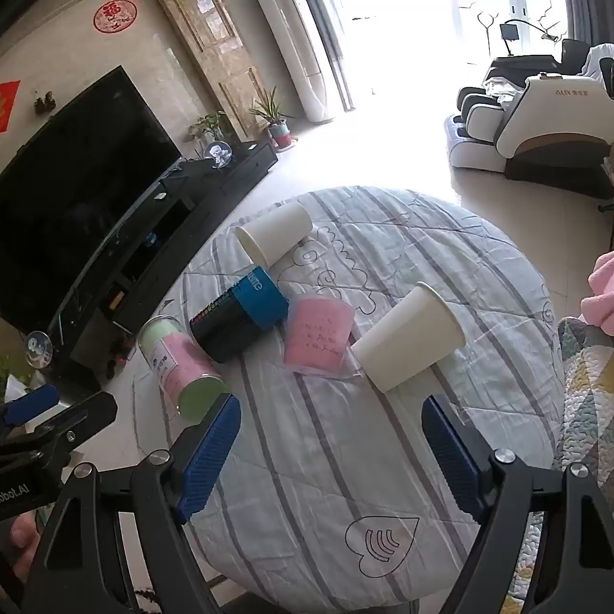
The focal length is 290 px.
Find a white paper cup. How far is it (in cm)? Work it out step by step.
Position in the image: (420, 331)
Endpoints: (359, 363), (449, 308)
Size in pixels = √((449 − 359)² + (363 − 308)²) = 105 px
True size ≈ 8.7 cm
Distance from the camera = focal length × true size / size in pixels = 290 × 8.7 / 105 = 24.0 cm
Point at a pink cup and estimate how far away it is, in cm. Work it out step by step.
Position in the image: (320, 322)
Endpoints: (311, 372), (324, 297)
Size in pixels = √((324 − 311)² + (372 − 297)²) = 76 px
True size ≈ 7.0 cm
Distance from the camera = focal length × true size / size in pixels = 290 × 7.0 / 76 = 26.7 cm
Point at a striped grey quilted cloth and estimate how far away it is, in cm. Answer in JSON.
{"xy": [330, 508], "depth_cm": 22.7}
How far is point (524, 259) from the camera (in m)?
0.30
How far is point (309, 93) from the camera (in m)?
1.90
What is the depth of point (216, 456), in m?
0.09
